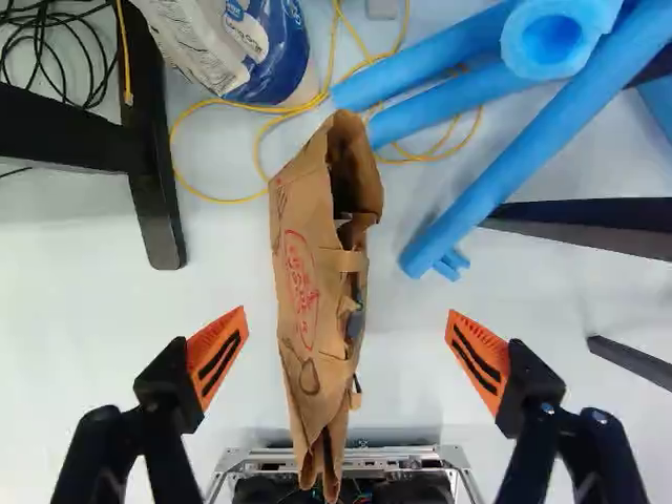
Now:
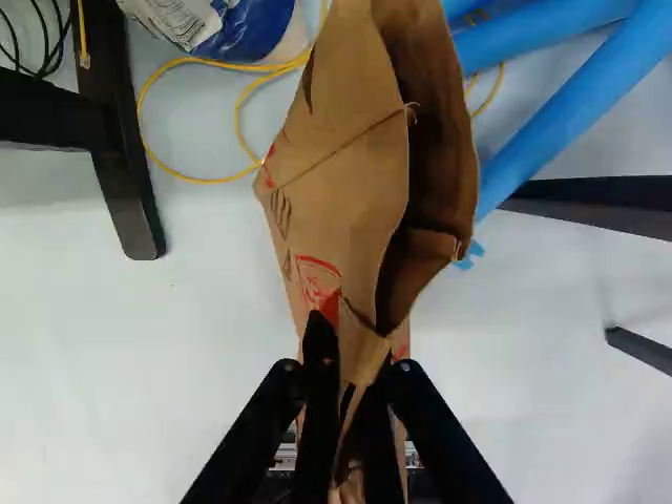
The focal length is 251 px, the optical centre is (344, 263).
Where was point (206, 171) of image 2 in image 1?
[226, 193]
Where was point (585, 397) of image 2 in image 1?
[573, 405]
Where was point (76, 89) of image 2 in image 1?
[118, 122]
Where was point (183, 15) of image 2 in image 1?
[220, 70]
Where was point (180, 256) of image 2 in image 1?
[197, 268]
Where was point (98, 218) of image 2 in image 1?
[129, 233]
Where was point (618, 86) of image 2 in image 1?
[570, 128]
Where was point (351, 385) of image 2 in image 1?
moved
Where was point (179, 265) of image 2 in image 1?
[196, 274]
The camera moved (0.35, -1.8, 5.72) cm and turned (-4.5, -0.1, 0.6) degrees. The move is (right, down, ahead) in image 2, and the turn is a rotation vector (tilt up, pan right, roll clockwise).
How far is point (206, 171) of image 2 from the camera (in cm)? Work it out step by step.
Same point in image 1: (226, 193)
Lens distortion: small
Without the rotation = (226, 193) rotated by (4.5, 0.1, -0.6) degrees = (223, 173)
Shift in x = 223 − 206 = 17 px
Pixels from centre = 223 − 344 = -121 px
Depth = (focal length × move right − pixels from centre × move ahead) ÷ shift = (251 × 0.35 − (-121) × 5.72) ÷ 17 = (87.85 − (-692.12)) ÷ 17 = 779.97 ÷ 17 = 45.9 cm
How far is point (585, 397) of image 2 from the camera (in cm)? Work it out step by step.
Same point in image 1: (573, 405)
Lens distortion: too large to triangulate
Depth ≈ 58.5 cm
